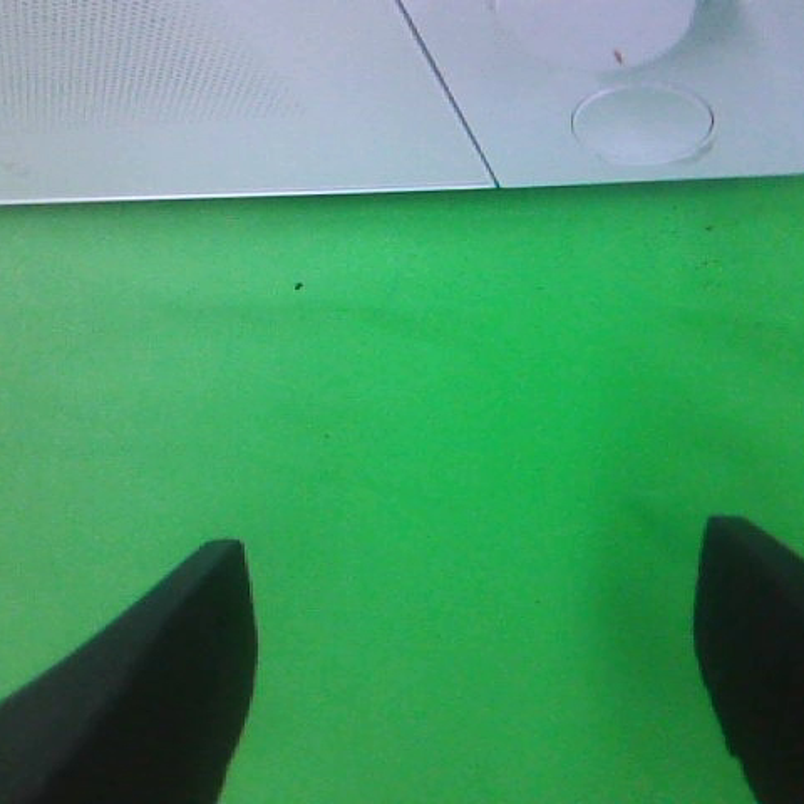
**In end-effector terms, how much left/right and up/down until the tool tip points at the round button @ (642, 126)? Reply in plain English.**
Slide 4.3 cm right and 5.7 cm up.

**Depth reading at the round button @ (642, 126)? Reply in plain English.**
The round button @ (642, 126) sits about 18.6 cm away.

